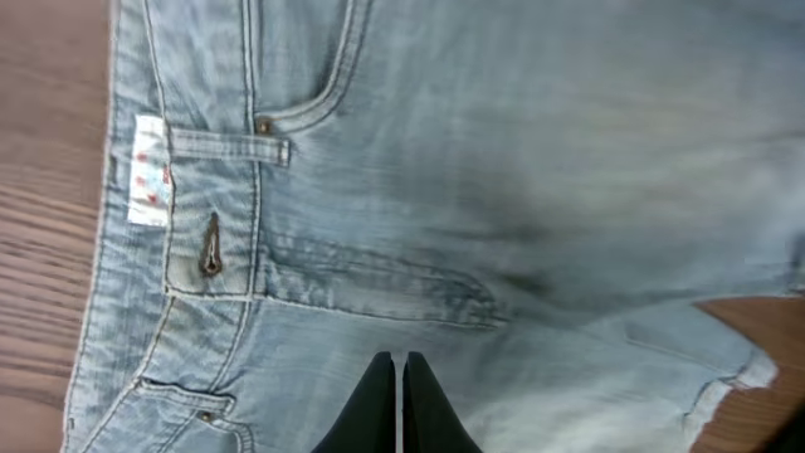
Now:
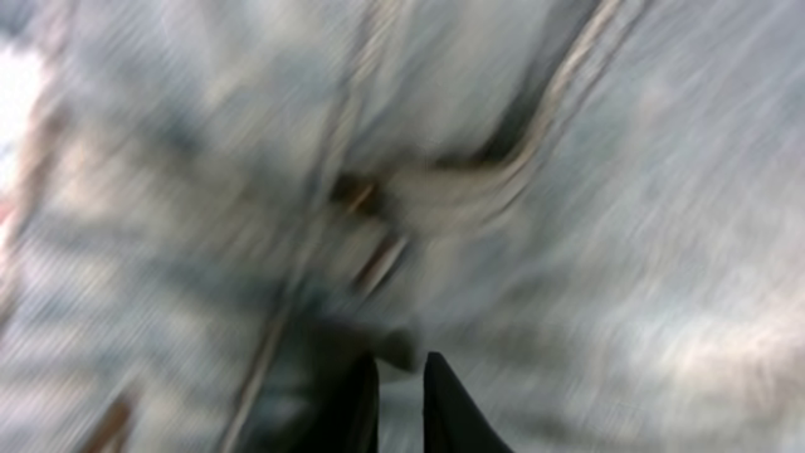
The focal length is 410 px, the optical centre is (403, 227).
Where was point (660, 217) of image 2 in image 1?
out of view
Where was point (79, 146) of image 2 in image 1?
out of view
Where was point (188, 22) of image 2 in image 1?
out of view
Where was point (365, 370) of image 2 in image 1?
on the gripper
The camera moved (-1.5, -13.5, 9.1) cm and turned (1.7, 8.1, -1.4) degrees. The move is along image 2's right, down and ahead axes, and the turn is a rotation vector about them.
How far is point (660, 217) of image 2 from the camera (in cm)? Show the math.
Same point in image 1: out of view, so can't triangulate
Estimated depth ≈ 12.5 cm
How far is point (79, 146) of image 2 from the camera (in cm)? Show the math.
Same point in image 1: out of view, so can't triangulate
Estimated depth ≈ 6.7 cm
